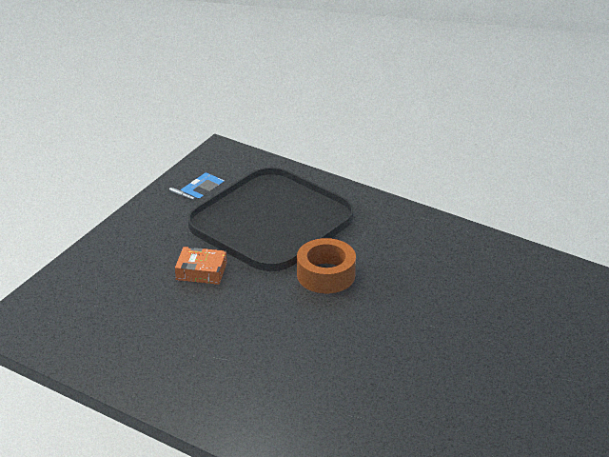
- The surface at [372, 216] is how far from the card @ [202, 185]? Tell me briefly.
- ~0.38 meters
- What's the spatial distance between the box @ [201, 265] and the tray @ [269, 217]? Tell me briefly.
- About 0.24 meters.
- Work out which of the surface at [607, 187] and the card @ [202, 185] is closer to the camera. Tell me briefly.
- The card @ [202, 185] is closer.
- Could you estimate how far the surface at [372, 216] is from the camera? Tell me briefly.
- Roughly 2.61 meters from the viewpoint.
